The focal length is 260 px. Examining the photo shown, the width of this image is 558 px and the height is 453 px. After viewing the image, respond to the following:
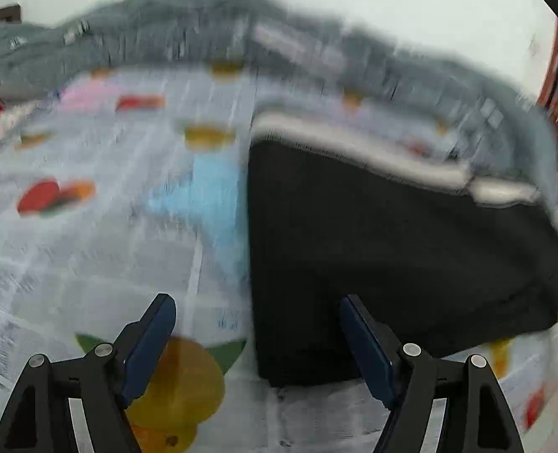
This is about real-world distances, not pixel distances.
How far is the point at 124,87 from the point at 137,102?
0.208ft

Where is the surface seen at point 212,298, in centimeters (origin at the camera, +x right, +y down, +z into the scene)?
(-3.4, 3.8, 12.8)

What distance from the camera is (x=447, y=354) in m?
0.12

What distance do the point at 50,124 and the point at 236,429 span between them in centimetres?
40.6

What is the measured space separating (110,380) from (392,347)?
0.09 meters

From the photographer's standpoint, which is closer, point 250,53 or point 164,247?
point 164,247

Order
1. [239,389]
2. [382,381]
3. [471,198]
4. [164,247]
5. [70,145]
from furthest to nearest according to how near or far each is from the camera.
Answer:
[471,198] → [70,145] → [164,247] → [239,389] → [382,381]

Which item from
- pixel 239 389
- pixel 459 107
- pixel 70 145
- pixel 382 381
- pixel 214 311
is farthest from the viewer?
pixel 459 107

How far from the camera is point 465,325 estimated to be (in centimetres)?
13.5

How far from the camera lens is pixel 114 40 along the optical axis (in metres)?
0.34

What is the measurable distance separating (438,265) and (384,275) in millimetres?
58

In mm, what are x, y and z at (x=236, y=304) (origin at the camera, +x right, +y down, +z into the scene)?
(-22, 41, 129)

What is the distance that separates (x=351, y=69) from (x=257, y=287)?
439 mm

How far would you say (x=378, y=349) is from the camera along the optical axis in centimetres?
7.7

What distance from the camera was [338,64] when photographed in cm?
38.9

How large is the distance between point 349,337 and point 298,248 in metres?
0.06

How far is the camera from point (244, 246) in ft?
0.52

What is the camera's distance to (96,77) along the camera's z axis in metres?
0.33

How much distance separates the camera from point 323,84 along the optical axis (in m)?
0.42

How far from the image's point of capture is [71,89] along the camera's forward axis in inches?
11.80

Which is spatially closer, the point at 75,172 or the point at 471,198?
the point at 75,172

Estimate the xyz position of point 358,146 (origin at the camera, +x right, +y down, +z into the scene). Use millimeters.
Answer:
(85, -83, 252)

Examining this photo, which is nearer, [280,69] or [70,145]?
[70,145]
